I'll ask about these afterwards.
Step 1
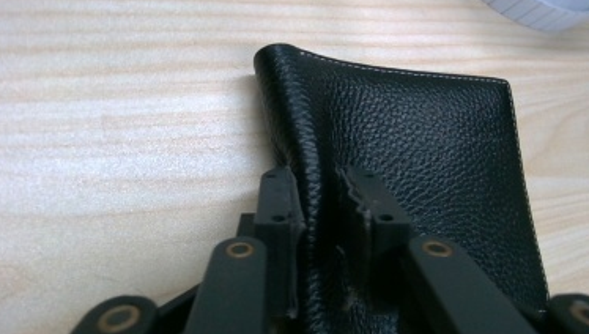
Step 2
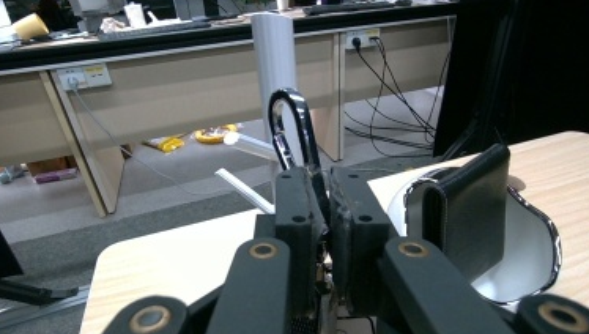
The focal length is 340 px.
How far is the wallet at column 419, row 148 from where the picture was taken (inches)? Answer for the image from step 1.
About 4.4 inches from the camera.
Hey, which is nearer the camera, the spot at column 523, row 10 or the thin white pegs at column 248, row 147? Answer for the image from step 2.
It's the thin white pegs at column 248, row 147.
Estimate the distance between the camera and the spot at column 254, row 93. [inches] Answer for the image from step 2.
I'd estimate 59.1 inches.
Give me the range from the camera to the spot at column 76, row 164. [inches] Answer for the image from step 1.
3.8 inches or so.
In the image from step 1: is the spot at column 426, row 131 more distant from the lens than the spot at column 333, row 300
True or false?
true
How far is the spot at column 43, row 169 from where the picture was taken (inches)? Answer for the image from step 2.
I'd say 76.0 inches.
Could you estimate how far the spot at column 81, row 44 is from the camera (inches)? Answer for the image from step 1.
Close to 4.1 inches.
